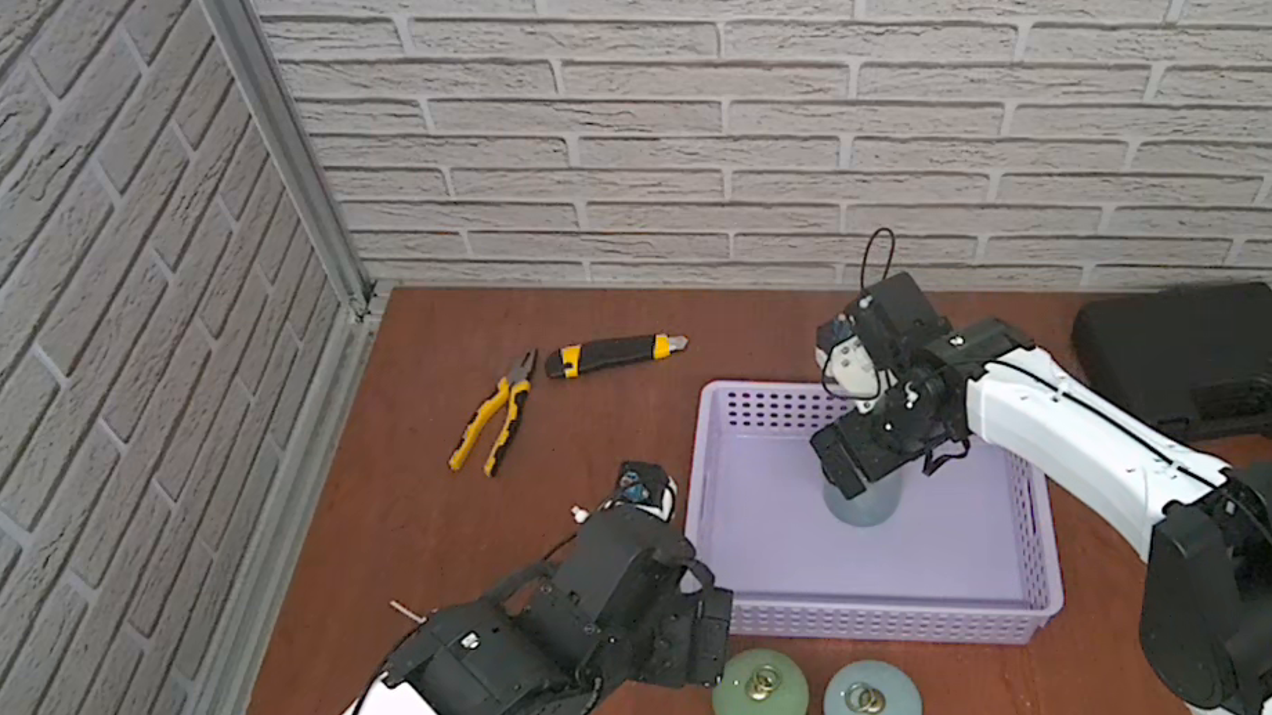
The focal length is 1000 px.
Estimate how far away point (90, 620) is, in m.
0.794
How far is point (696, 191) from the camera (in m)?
1.165
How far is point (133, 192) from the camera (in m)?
0.839
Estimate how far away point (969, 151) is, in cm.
111.9
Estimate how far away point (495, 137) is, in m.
1.097
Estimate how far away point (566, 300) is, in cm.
122.2
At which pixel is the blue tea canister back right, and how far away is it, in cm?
(871, 708), 80.9 cm
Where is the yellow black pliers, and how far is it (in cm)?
(509, 394), 110.6 cm
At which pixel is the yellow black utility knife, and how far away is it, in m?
(562, 363), 1.139 m
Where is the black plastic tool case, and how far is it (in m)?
(1225, 360), 1.100 m
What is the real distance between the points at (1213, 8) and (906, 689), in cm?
71.6
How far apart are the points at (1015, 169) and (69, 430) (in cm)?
93.0
